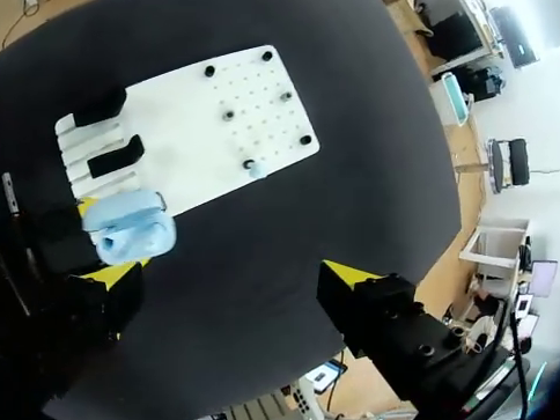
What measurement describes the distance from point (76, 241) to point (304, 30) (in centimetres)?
42.4

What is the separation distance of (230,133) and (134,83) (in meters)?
0.13

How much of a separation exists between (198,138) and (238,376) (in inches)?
13.16

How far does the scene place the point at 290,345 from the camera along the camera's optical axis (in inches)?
12.82

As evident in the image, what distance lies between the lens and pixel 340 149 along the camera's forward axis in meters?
0.33

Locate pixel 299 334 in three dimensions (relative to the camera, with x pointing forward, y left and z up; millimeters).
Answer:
(329, -34, -185)

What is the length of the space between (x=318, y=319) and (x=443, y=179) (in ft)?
1.27

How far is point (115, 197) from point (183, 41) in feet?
0.79

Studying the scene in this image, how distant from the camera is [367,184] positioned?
352 mm

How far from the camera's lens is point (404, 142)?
0.39 meters

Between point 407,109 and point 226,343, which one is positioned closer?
point 226,343

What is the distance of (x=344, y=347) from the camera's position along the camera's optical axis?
1.209 ft

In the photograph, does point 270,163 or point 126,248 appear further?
point 270,163

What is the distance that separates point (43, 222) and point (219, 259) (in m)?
0.22

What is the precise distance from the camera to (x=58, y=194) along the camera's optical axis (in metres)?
0.19

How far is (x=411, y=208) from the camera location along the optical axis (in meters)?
0.40

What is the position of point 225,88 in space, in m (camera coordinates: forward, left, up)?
(0.255, 0.061, 0.141)

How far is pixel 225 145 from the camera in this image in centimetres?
26.1

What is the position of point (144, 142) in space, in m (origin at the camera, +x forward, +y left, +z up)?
(0.225, 0.144, 0.070)

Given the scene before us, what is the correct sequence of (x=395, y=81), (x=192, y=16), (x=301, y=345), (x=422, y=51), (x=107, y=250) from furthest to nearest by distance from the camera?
(x=422, y=51) → (x=395, y=81) → (x=301, y=345) → (x=192, y=16) → (x=107, y=250)

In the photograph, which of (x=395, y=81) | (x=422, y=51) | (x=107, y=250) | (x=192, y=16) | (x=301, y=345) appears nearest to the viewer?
(x=107, y=250)

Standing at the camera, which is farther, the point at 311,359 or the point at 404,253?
the point at 404,253

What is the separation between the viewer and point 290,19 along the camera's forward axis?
0.937 ft
